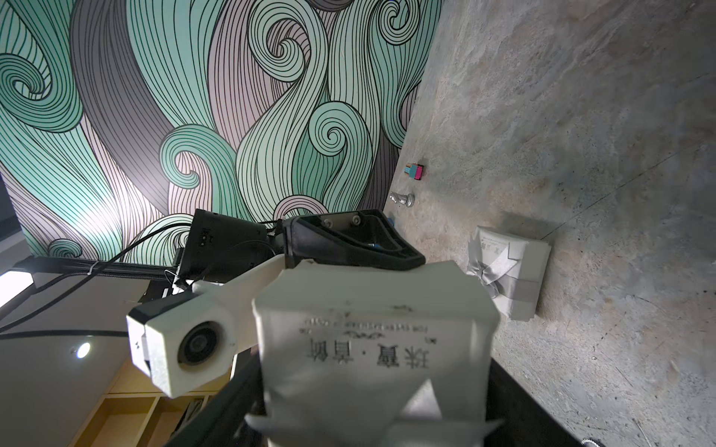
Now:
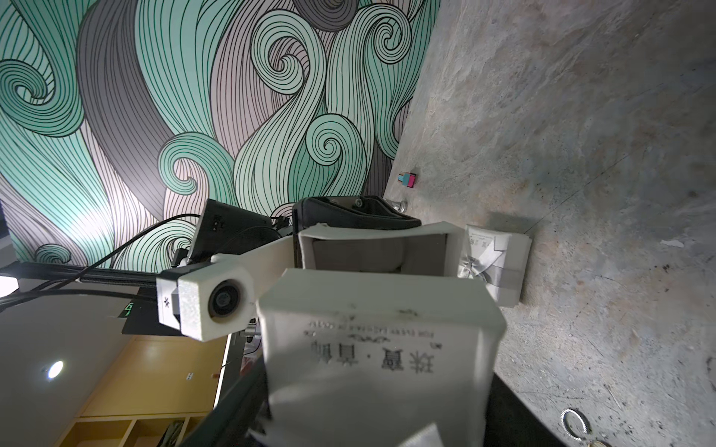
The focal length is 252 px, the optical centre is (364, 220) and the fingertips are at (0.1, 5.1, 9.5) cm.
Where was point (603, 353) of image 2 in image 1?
[633, 383]
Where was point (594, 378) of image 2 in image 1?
[621, 410]
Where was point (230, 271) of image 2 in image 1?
[205, 313]
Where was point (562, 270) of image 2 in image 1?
[586, 284]
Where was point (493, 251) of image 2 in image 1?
[507, 260]
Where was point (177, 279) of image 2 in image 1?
[145, 324]
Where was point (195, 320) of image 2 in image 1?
[163, 374]
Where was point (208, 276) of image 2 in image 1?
[176, 324]
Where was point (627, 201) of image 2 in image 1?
[671, 210]
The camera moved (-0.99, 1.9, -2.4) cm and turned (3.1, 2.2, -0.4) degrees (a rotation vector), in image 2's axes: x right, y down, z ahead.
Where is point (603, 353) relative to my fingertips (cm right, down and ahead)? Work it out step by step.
In image 1: (633, 383)
Lens distortion: small
Without the rotation = (633, 383) rotated by (-3.1, -2.2, 0.4) degrees = (621, 398)
Shift in y = 398 - 353 = 45 px
Pixels from centre = 398 - 220 = 178 px
Depth = (focal length * move down - pixels from centre * move ahead) / shift = (252 * 1.9 - 178 * (-2.4)) / 45 = (478.8 - (-427.2)) / 45 = 906 / 45 = 20.1 cm
Right of the camera ~ 19.2 cm
Down from the camera ~ 9.9 cm
From the fingertips = (right, down, depth) - fingertips = (19.2, 9.9, 20.1) - (0.1, 5.1, 9.5) = (19.1, 4.8, 10.6) cm
Between the fingers? no
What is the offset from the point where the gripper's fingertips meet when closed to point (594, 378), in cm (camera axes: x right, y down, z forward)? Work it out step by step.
In image 1: (621, 410)
Lens distortion: small
Without the rotation = (621, 410) rotated by (-3.1, -2.2, 0.4) degrees = (611, 426)
Shift in y = 426 - 378 = 48 px
Pixels from centre = 426 - 220 = 206 px
Depth = (focal length * move down - pixels from centre * move ahead) / shift = (252 * 1.9 - 206 * (-2.4)) / 48 = (478.8 - (-494.4)) / 48 = 973.2 / 48 = 20.3 cm
Right of the camera ~ 18.6 cm
Down from the camera ~ 11.9 cm
From the fingertips = (right, down, depth) - fingertips = (18.6, 11.9, 20.3) - (0.1, 5.1, 9.5) = (18.5, 6.8, 10.8) cm
Between the fingers? no
